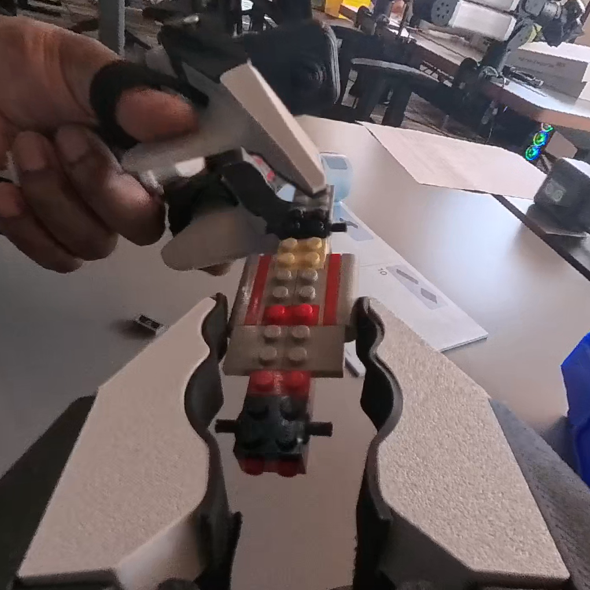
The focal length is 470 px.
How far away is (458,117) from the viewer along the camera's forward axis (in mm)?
1391

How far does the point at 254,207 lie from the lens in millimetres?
207

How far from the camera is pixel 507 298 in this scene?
1.289 feet

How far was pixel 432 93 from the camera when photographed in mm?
1480

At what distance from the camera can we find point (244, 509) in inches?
7.42

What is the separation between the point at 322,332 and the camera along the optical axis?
0.419 ft

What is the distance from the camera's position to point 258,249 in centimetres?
19.4

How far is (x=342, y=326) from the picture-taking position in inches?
5.08

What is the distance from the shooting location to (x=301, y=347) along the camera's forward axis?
0.122 metres

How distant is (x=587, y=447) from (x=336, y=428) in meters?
0.122

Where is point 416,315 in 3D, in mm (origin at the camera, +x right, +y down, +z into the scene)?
(89, 18, 338)

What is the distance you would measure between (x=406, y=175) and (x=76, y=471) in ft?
1.820

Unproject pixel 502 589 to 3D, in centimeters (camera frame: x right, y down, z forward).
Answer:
(2.8, 4.0, 5.8)

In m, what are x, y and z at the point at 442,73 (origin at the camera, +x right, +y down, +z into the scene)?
(0.437, -0.635, 1.450)
